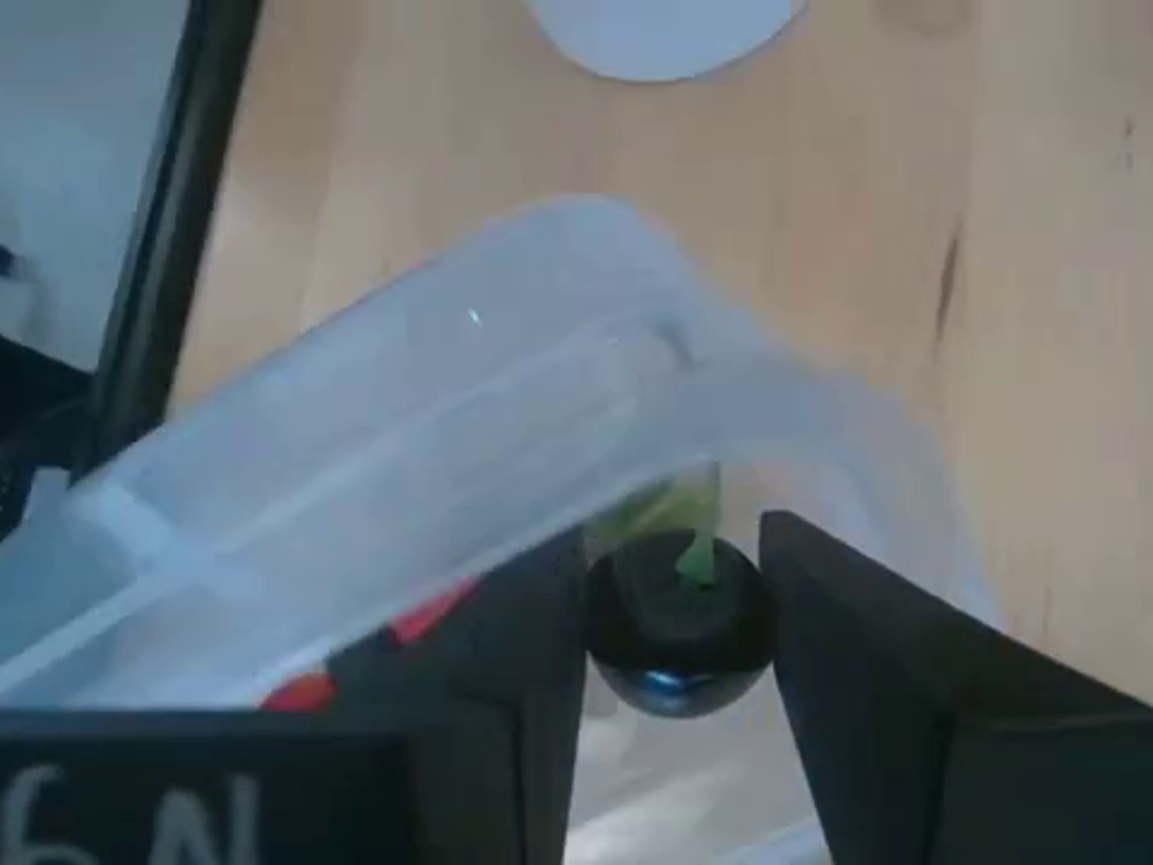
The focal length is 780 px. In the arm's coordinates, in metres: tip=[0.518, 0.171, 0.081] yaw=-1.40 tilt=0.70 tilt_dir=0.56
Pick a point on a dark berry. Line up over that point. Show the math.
Dark berry: at (676, 618)
Spot straight below the gripper: (669, 560)
Offset right in the image ≈ 0.004 m
Offset up in the image ≈ -0.009 m
Image right, in the arm's axes = (cos(yaw), sin(yaw)) = (cos(-1.40), sin(-1.40)) = (0.170, -0.985)
Image up, in the arm's axes = (-sin(yaw), cos(yaw)) = (0.985, 0.170)
Move = offset right · image right + offset up · image up = 0.004 · (0.170, -0.985) + (-0.009) · (0.985, 0.170) = (-0.008, -0.005) m
Target = tip + move = (0.518, 0.171) + (-0.008, -0.005) = (0.510, 0.166) m
Length of the move = √((-0.008)² + (-0.005)²) = 0.009 m
Already lined up (within 0.02 m)? 0.009 < 0.02, so yes
